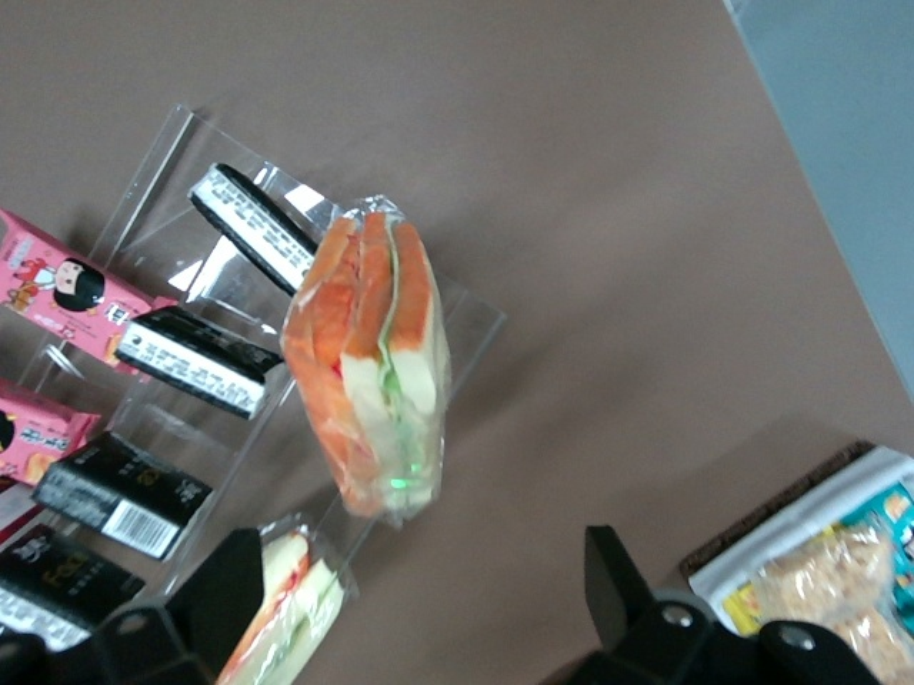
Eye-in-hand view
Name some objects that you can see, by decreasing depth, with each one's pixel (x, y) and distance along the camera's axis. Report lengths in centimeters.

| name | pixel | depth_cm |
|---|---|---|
| snack bag | [743, 608] | 43.6 |
| snack bag | [876, 638] | 43.5 |
| clear plastic tray | [263, 468] | 43.3 |
| snack bag | [826, 580] | 41.6 |
| pink snack package | [36, 431] | 34.9 |
| pink snack package | [42, 278] | 33.5 |
| black snack box | [54, 588] | 29.7 |
| black snack box | [116, 488] | 28.6 |
| black snack box | [207, 361] | 27.8 |
| snack bag | [304, 594] | 27.3 |
| black snack box | [226, 197] | 26.6 |
| snack bag | [366, 351] | 17.2 |

